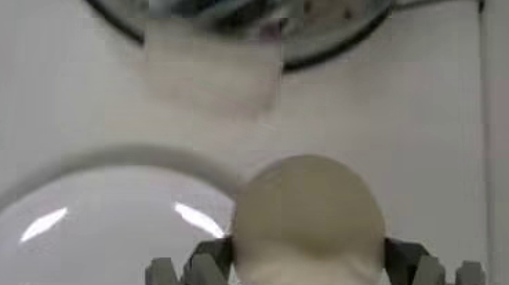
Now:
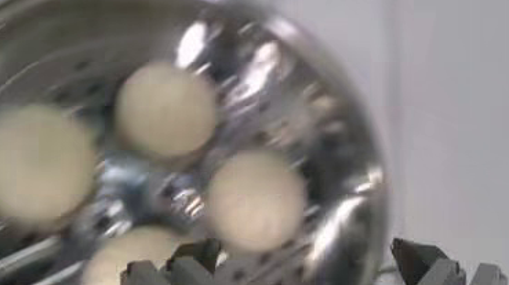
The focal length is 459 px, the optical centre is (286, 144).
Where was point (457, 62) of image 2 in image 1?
out of view
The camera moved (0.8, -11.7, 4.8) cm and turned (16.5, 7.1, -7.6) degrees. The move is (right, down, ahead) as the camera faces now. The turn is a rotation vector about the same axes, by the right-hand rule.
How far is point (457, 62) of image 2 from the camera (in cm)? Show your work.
Same point in image 1: out of view, so can't triangulate
Depth ≈ 62.2 cm
